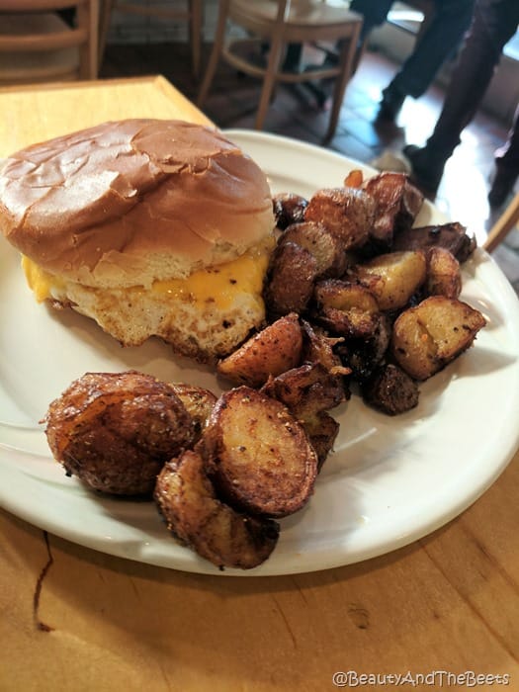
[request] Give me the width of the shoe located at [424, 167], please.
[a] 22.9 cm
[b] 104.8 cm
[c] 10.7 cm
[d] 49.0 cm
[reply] c
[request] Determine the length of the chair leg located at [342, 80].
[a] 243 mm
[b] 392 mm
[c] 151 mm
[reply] b
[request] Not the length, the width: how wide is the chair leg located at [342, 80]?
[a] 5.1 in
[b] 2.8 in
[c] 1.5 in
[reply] c
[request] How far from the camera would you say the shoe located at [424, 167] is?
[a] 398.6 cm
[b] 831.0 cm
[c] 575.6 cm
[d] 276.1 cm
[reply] d
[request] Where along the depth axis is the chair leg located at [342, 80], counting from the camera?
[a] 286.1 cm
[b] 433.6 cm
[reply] a
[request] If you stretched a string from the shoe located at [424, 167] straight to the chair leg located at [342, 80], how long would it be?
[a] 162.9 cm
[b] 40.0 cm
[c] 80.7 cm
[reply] b
